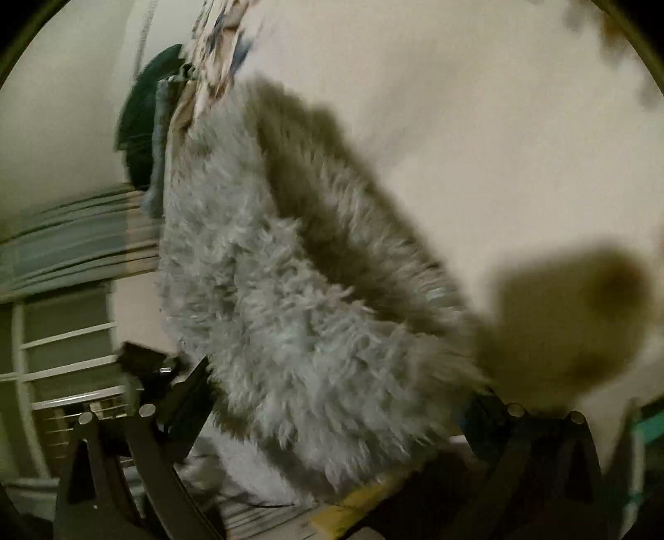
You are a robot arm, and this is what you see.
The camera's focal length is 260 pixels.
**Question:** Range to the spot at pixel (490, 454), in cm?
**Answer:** The estimated depth of the spot at pixel (490, 454) from the camera is 5 centimetres.

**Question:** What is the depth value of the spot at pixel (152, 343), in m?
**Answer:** Relative to the camera, the spot at pixel (152, 343) sits at a depth of 1.35 metres.

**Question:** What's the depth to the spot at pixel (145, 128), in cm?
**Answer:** In camera coordinates, the spot at pixel (145, 128) has a depth of 82 centimetres.

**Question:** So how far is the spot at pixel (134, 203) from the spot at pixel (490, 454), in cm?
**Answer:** Straight-line distance, the spot at pixel (134, 203) to the spot at pixel (490, 454): 240 centimetres.

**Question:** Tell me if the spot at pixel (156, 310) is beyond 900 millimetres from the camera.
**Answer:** yep

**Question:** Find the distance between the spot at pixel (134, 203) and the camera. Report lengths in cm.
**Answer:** The depth of the spot at pixel (134, 203) is 160 centimetres.

